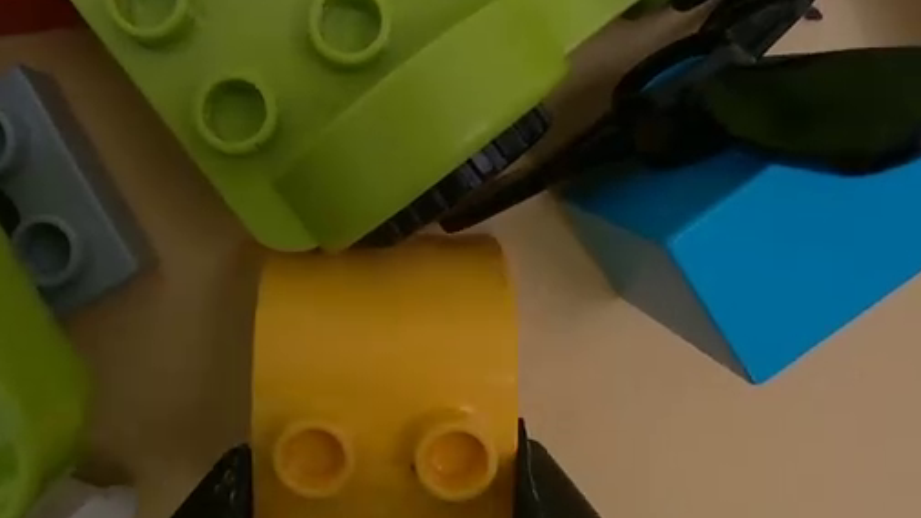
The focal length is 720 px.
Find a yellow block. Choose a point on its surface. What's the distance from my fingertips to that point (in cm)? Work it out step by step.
Where the fingertips would meet: at (362, 487), depth ~ 9.5 cm
Yellow block: at (385, 349), depth ~ 8.2 cm
Forward = object depth - fingertip depth = 8.2 - 9.5 = -1.3 cm
Right of the fingertips ~ 0.3 cm
Down from the fingertips ~ -2.1 cm
Straight-line distance = sqrt(forward**2 + right**2 + down**2) = sqrt((-1.3)**2 + 0.3**2 + (-2.1)**2) = 2.5 cm
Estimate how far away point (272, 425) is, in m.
0.082
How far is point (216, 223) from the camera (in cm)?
10.4
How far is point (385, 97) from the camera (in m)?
0.074
